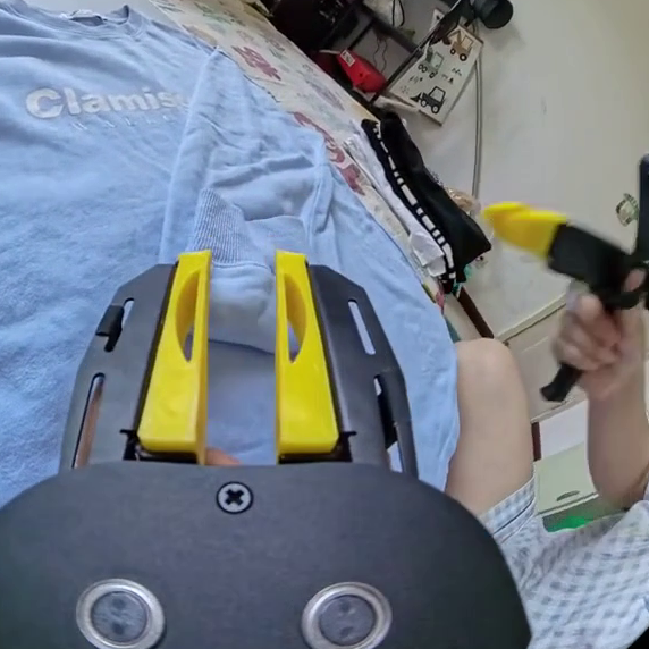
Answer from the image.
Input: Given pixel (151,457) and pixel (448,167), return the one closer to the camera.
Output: pixel (151,457)
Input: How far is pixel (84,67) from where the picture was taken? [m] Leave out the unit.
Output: 0.20
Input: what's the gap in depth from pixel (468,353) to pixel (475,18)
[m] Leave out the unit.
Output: 0.92
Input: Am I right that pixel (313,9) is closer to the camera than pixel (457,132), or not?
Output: yes
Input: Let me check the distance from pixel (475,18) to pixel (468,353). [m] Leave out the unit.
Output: 2.49
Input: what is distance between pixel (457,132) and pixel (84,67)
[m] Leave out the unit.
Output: 2.58
